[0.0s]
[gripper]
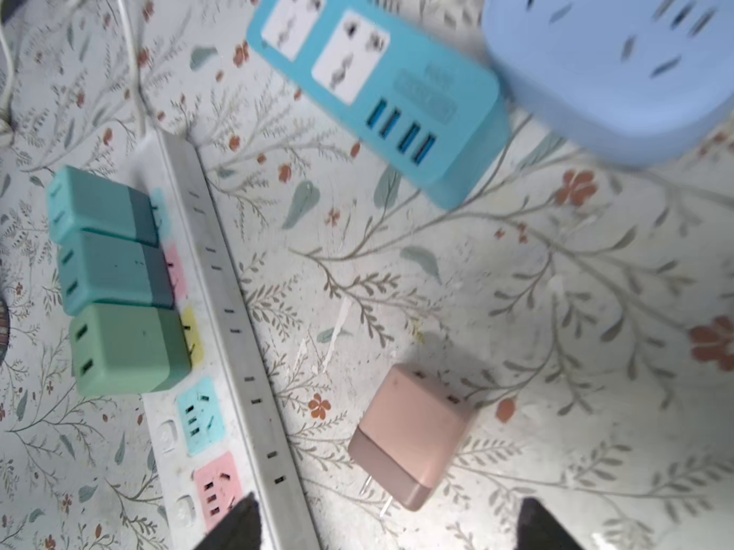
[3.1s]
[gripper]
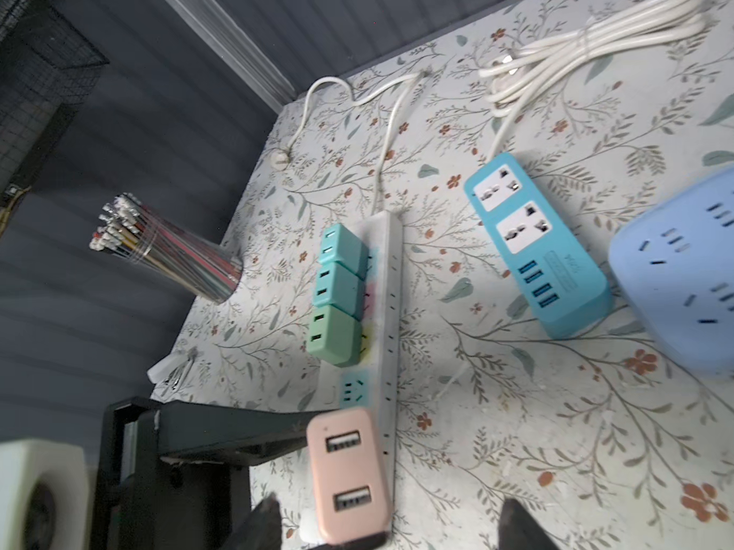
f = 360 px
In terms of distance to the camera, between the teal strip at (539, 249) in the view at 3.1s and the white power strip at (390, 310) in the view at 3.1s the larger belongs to the white power strip.
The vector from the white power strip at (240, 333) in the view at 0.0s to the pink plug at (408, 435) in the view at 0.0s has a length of 0.124 metres.
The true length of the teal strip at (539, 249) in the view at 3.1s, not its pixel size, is 0.160 metres.
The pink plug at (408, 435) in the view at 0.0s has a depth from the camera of 0.153 metres.
